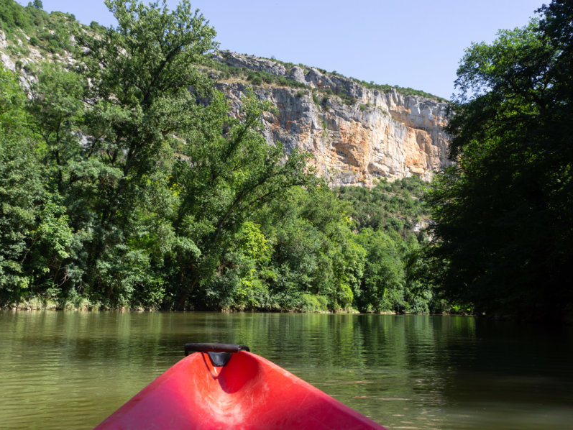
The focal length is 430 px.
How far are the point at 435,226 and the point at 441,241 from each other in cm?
111

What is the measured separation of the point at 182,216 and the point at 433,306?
49003 millimetres

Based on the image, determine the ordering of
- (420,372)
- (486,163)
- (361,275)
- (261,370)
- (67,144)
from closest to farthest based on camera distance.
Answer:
(261,370) → (420,372) → (486,163) → (67,144) → (361,275)

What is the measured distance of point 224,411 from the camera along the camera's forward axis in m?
2.73

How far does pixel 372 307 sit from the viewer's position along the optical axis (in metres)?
51.9

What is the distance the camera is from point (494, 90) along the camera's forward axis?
54.8ft

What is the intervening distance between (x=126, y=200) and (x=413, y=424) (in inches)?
801

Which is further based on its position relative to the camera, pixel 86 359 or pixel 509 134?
pixel 509 134

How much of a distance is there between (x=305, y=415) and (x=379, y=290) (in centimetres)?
5285

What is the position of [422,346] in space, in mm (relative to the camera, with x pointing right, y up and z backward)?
(2765, -2675, -8934)

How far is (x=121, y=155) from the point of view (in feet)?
71.9

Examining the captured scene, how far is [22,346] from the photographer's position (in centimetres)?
660

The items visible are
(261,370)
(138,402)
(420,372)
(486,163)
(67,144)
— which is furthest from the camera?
(67,144)

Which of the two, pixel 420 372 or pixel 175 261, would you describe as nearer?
pixel 420 372

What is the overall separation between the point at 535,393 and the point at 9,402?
456 cm

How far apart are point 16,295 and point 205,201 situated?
1064 cm

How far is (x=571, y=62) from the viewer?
1297 cm

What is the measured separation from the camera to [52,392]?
146 inches

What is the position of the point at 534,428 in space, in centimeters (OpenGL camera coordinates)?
(164, -142, -292)

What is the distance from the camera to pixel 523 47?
17485 millimetres

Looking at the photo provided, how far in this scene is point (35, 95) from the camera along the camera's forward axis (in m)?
20.5

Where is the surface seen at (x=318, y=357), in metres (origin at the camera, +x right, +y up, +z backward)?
(0.47, -2.10, -6.40)

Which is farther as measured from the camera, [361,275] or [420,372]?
[361,275]
